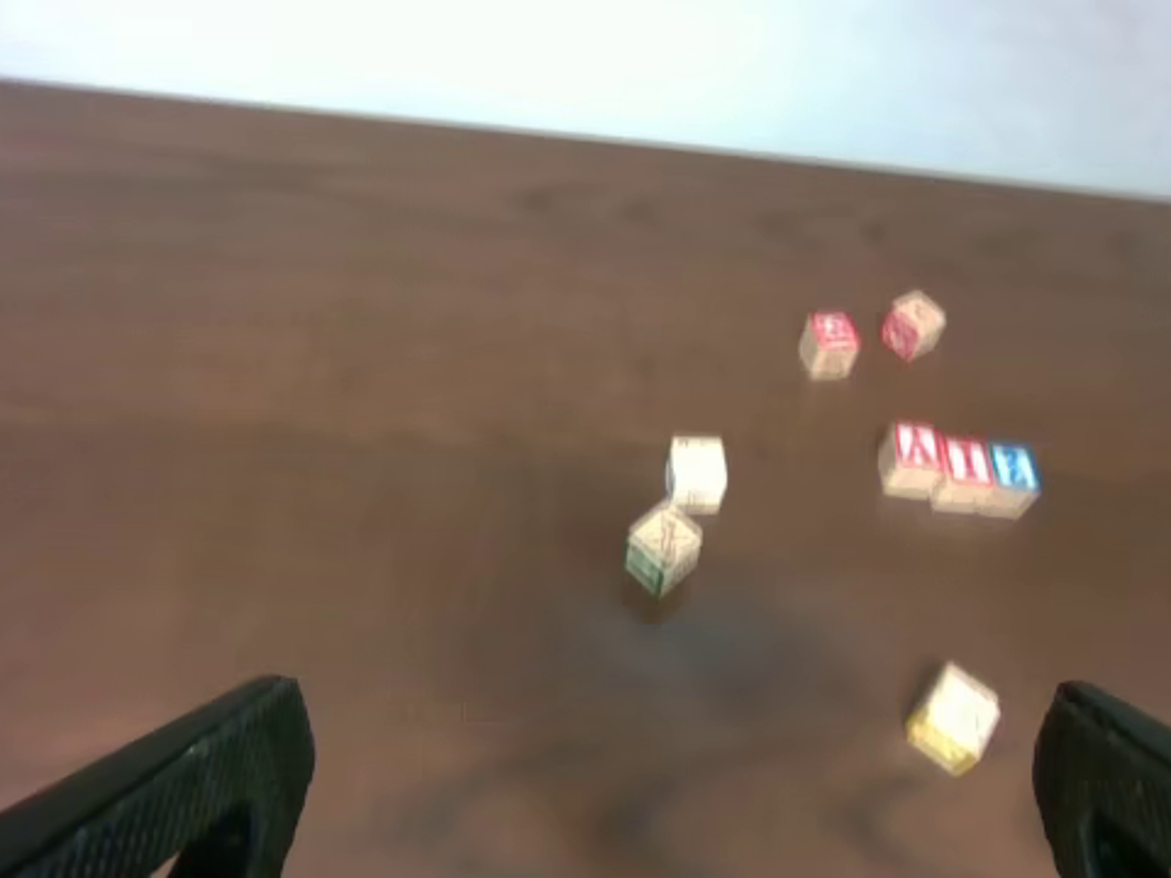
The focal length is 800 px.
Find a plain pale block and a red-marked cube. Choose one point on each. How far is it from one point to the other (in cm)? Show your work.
Plain pale block: pixel (696, 462), depth: about 45.8 cm
Red-marked cube: pixel (913, 447), depth: about 49.0 cm
Offset in the image plane: about 13.6 cm
Depth offset = 49.0 - 45.8 = 3.2 cm
Total distance = sqrt(offset in the image plane^2 + depth offset^2) = sqrt(13.6^2 + 3.2^2) = 14.0 cm
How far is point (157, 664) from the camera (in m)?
0.376
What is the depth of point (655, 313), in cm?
57.7
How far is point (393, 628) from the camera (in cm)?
40.4
